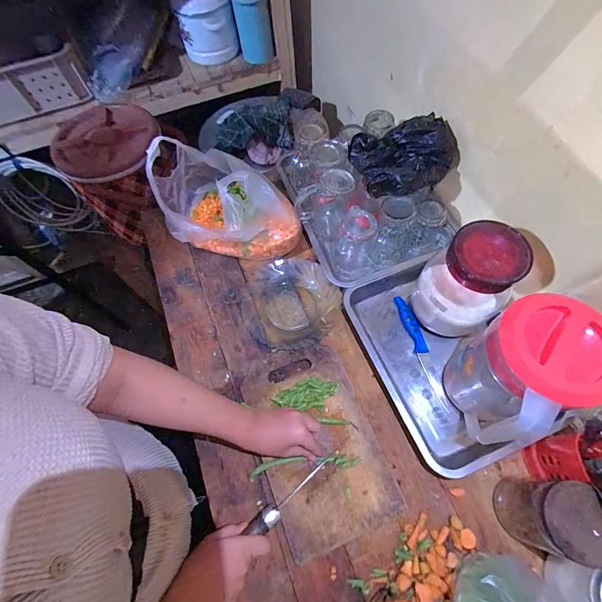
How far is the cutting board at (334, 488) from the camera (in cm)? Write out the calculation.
Endpoints: (261, 372), (340, 547)
Actual size ≈ 30.8 cm
Size in the image = √((340 − 261)² + (547 − 372)²) = 192 px
Focal length ≈ 320 px
Distance from the camera = focal length × actual size / size in the image = 320 × 30.8 / 192 = 51.3 cm
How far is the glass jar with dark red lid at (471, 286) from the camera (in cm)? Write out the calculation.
Endpoints: (518, 230), (423, 327)
Actual size ≈ 22.0 cm
Size in the image = √((518 − 423)² + (327 − 230)²) = 136 px
Distance from the camera = focal length × actual size / size in the image = 320 × 22.0 / 136 = 51.8 cm
